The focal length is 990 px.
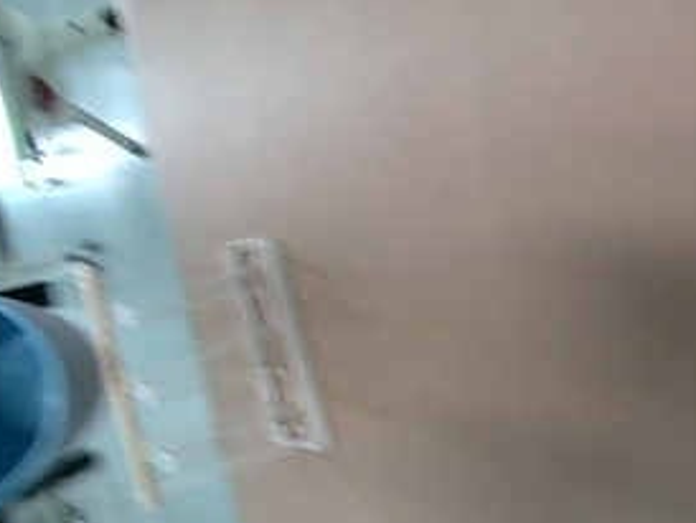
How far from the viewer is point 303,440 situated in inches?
44.14

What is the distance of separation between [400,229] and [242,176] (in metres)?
0.334

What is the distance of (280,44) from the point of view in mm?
933

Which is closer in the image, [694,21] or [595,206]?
[694,21]

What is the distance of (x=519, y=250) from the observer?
67.1cm

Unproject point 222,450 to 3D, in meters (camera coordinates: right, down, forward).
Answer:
(-0.164, 0.258, 1.400)

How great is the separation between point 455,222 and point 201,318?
2.225 feet

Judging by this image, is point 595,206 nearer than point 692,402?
No

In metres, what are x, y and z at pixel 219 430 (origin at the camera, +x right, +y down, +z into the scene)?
(-0.166, 0.227, 1.386)

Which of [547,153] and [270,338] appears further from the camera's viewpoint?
[270,338]

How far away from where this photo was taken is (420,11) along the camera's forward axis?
70.7 centimetres

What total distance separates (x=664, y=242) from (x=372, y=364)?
16.81 inches

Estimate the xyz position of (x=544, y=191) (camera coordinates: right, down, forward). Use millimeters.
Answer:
(128, -45, 628)

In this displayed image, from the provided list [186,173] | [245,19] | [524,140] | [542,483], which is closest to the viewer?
[524,140]

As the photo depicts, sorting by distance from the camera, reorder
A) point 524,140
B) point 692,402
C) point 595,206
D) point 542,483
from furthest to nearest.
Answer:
point 542,483 → point 524,140 → point 595,206 → point 692,402

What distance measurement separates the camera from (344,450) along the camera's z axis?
103.7 cm

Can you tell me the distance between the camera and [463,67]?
0.678 metres

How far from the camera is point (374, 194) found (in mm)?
841

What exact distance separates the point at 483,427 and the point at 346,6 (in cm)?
35.5

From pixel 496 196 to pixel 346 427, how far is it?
0.411 metres

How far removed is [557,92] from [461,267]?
190 millimetres

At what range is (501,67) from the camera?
63.9cm

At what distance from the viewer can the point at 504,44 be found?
63.0cm
